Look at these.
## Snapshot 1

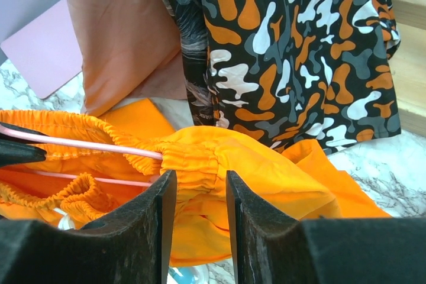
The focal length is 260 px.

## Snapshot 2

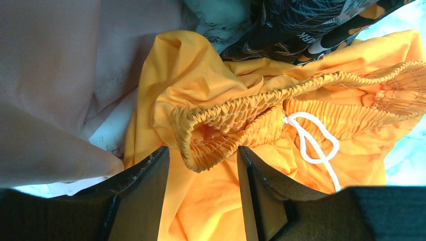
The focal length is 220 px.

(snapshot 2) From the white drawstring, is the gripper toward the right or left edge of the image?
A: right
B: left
B

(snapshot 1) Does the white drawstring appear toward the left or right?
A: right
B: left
B

